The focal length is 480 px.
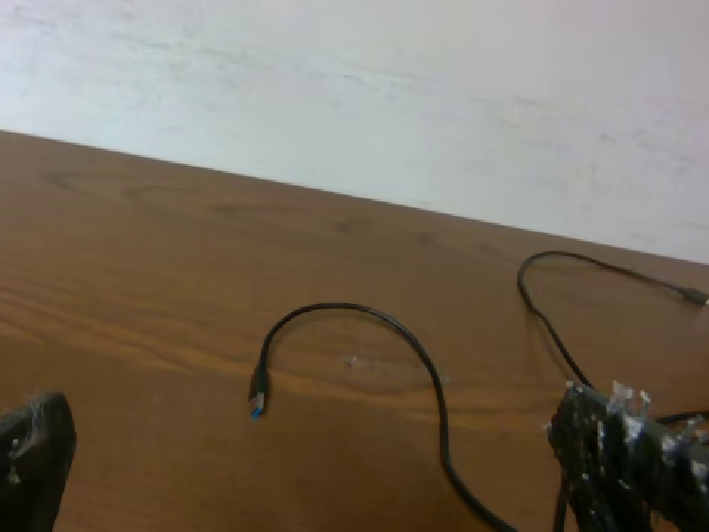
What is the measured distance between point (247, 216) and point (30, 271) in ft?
0.713

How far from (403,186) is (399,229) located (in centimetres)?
7.9

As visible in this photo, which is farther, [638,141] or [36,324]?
[638,141]

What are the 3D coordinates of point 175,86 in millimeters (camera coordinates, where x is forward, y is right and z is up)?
(553, -216, 216)

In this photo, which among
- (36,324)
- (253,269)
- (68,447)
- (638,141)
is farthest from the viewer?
(638,141)

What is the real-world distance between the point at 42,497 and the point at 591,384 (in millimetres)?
398

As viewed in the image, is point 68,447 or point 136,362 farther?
point 136,362

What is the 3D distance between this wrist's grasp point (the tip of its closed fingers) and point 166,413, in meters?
0.221

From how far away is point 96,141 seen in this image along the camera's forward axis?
58.7 centimetres

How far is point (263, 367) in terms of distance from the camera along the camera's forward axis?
324mm

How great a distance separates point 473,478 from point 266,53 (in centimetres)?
47.2

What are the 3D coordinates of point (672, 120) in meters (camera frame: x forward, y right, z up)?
(0.570, 0.353, 0.163)

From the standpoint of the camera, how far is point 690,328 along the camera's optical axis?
50.3 centimetres

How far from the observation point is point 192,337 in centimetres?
34.1

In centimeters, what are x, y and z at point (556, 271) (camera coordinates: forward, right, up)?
(55.1, 21.9, -0.6)

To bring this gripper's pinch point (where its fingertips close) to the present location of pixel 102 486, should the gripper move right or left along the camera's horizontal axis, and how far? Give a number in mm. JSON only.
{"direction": "left", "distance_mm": 120}

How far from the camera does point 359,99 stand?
0.560m

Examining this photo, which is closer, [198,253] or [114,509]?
[114,509]

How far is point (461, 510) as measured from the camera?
0.274m

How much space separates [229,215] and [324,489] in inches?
12.75

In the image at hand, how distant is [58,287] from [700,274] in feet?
2.305

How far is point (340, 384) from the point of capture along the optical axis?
334 mm

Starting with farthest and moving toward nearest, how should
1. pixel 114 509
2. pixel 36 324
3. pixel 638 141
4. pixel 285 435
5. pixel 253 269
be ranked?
pixel 638 141 → pixel 253 269 → pixel 36 324 → pixel 285 435 → pixel 114 509

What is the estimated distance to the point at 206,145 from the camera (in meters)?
0.588

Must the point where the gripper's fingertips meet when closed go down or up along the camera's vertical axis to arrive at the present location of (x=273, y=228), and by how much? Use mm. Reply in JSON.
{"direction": "up", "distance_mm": 74}

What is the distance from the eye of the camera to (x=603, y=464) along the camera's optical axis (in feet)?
0.277

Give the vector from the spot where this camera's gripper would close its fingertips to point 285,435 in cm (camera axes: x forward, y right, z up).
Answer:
(19.5, -3.2, -6.9)
